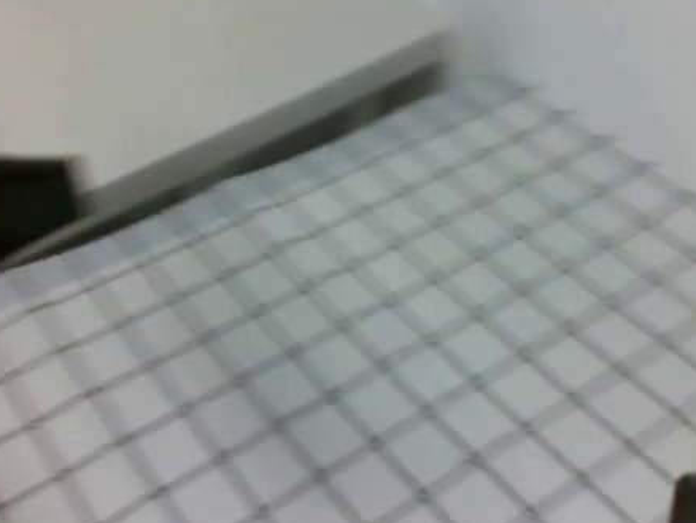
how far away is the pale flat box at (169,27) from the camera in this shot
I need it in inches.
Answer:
36.3 inches.
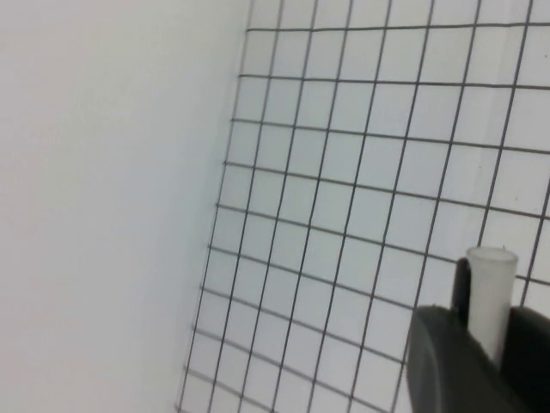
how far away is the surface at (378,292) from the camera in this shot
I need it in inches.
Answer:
18.0 inches.
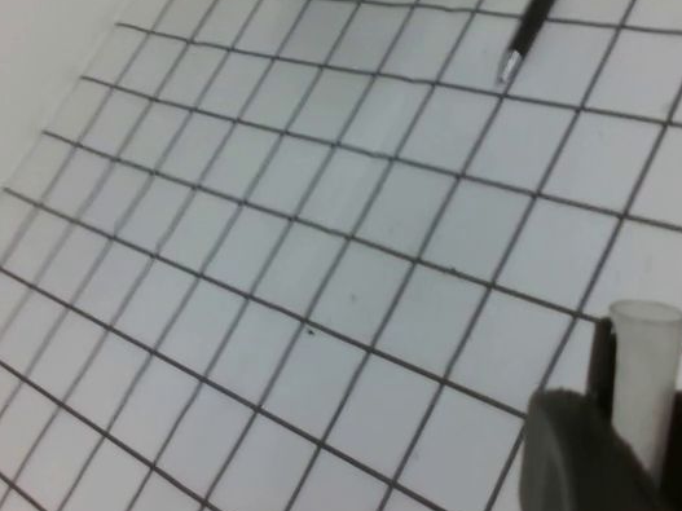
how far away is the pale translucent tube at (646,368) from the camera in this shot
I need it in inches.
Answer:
4.3 inches.
